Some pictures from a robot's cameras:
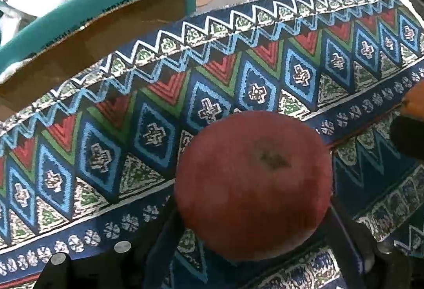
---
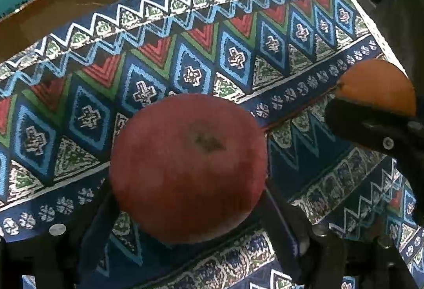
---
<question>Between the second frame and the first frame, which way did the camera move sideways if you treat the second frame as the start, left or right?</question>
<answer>left</answer>
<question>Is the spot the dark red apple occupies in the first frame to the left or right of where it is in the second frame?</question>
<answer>right</answer>
